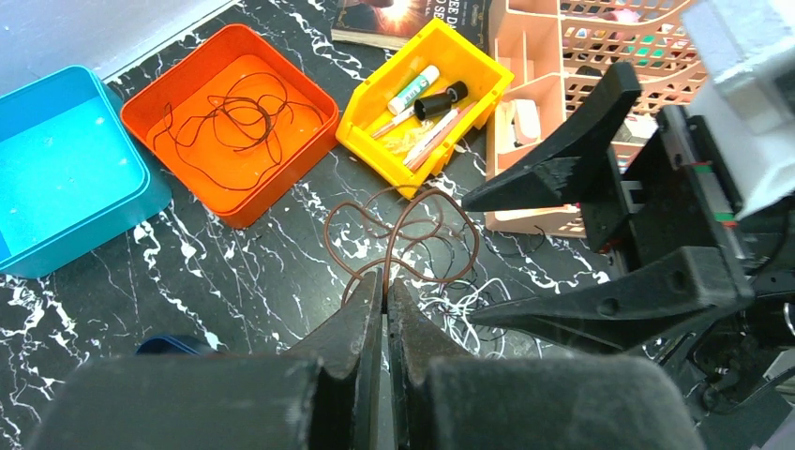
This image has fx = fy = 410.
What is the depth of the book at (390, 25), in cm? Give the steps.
Real span ≈ 20.9 cm
Edges: (333, 25), (485, 25)
Apparent span = 485 - 333 = 152 px
Distance from the camera = focal length · real span / apparent span = 410 · 20.9 / 152 = 56.4 cm
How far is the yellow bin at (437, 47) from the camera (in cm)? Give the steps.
Real span ≈ 18.3 cm
Edges: (367, 162), (474, 47)
Apparent span = √((474 - 367)² + (162 - 47)²) = 157 px
Distance from the camera = focal length · real span / apparent span = 410 · 18.3 / 157 = 47.8 cm
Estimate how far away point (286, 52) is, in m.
0.546
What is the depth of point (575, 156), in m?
0.226
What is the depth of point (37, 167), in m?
0.483
